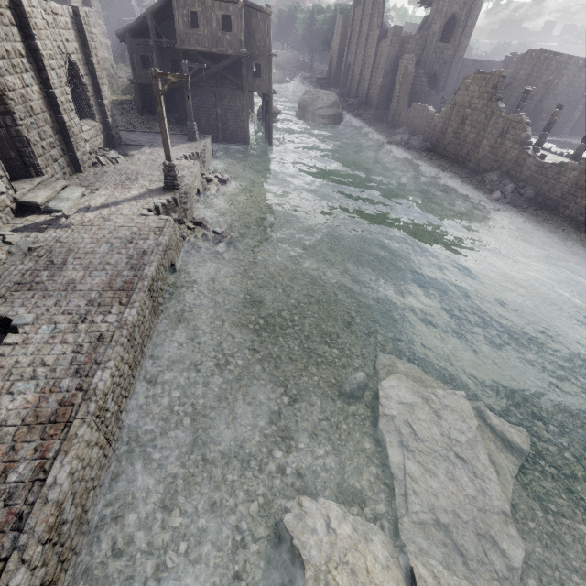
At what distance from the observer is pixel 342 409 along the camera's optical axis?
855cm

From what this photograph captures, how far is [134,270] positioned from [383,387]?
8.65 meters

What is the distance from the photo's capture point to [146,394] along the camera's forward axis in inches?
312

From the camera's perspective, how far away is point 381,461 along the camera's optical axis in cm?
755

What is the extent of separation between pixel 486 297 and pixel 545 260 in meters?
5.83

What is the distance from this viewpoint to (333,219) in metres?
18.8

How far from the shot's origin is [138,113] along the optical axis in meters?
27.6

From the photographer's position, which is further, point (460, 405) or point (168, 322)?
point (168, 322)

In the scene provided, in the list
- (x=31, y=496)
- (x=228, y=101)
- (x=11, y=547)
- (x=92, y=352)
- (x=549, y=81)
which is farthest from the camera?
(x=549, y=81)

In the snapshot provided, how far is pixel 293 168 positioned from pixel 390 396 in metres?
22.5

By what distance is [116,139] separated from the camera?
19.2 m

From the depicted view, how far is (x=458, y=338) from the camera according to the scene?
453 inches

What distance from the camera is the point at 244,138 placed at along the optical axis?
27891 mm

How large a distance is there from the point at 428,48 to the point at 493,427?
47606 mm

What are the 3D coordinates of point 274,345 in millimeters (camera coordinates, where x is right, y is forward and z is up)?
(-641, 10008, -1798)

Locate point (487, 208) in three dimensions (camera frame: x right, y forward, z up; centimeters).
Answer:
(1409, 2122, 613)

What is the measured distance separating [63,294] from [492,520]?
1219cm

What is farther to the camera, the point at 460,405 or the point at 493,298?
the point at 493,298

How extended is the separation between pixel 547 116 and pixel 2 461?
44.1 metres

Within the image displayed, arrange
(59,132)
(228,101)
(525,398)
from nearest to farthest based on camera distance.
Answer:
(525,398)
(59,132)
(228,101)

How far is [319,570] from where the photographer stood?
5.15m

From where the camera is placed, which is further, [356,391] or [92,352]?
[356,391]

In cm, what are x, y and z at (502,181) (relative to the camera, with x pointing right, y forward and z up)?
(1645, 2303, 874)
